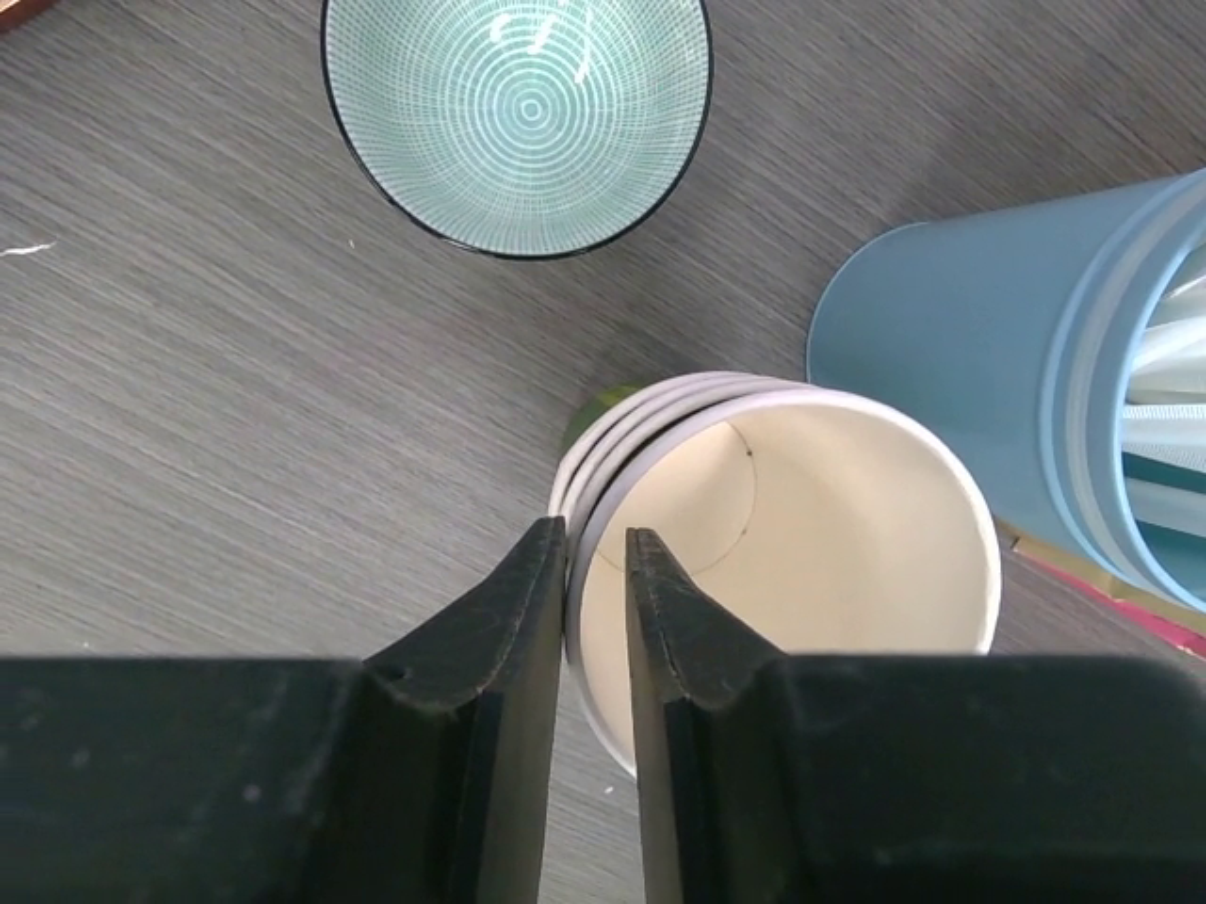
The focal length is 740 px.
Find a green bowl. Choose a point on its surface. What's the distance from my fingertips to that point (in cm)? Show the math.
Where the fingertips would meet: at (592, 540), depth ≈ 14.9 cm
Green bowl: at (524, 127), depth ≈ 25.5 cm
Ahead = object depth − fingertip depth = 25.5 − 14.9 = 10.6 cm
Right of the fingertips ≈ -2.5 cm
Down from the fingertips ≈ -13.1 cm
Total distance = √(ahead² + right² + down²) = √(10.6² + (-2.5)² + (-13.1)²) = 17.0 cm
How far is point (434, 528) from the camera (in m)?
0.292
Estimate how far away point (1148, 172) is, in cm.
30.5
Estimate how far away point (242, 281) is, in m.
0.265
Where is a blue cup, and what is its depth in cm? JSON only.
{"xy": [990, 324], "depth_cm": 19.3}
